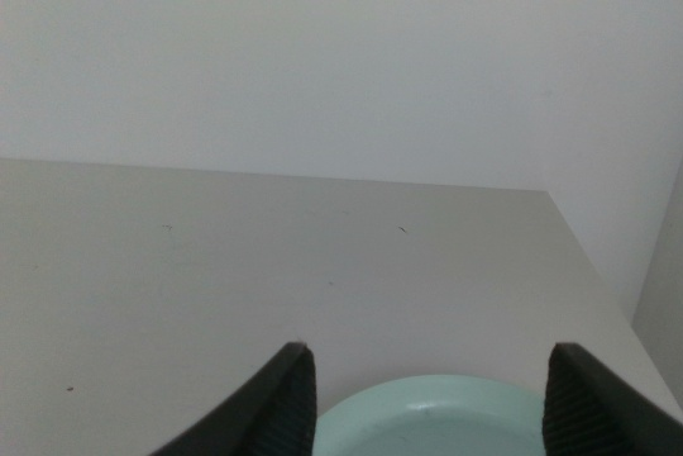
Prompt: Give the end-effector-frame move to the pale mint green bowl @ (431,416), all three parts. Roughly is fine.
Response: right 0 in; down 6 in; forward 7 in

